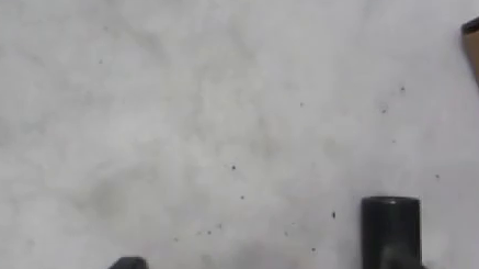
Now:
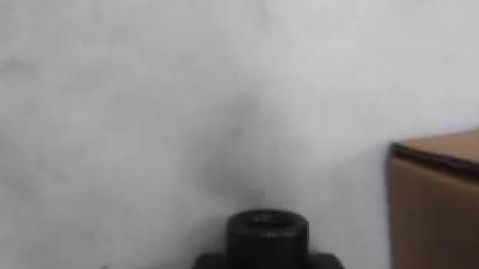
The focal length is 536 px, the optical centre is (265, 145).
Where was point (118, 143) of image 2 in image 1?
[300, 34]
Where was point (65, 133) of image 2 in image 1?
[269, 31]
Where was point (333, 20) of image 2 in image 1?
out of view
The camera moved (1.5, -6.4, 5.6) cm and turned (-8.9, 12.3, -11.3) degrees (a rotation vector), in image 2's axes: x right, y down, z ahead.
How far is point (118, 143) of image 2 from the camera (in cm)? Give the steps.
In image 1: (300, 34)
Lens distortion: small
Without the rotation = (300, 34) rotated by (8.9, -12.3, 11.3) degrees = (215, -59)
Disparity in y = -59 − 143 = -202 px
Pixels from centre = -59 − 145 = -204 px
Depth = (focal length × move down − pixels from centre × move ahead) / disparity = (536 × (-6.4) − (-204) × 5.6) / (-202) = (-3430.4 − (-1142.4)) / (-202) = -2288 / (-202) = 11.3 cm
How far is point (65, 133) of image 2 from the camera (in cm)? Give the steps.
In image 1: (269, 31)
Lens distortion: small
Without the rotation = (269, 31) rotated by (8.9, -12.3, 11.3) degrees = (183, -71)
Disparity in y = -71 − 133 = -204 px
Pixels from centre = -71 − 145 = -216 px
Depth = (focal length × move down − pixels from centre × move ahead) / disparity = (536 × (-6.4) − (-216) × 5.6) / (-204) = (-3430.4 − (-1209.6)) / (-204) = -2220.8 / (-204) = 10.9 cm
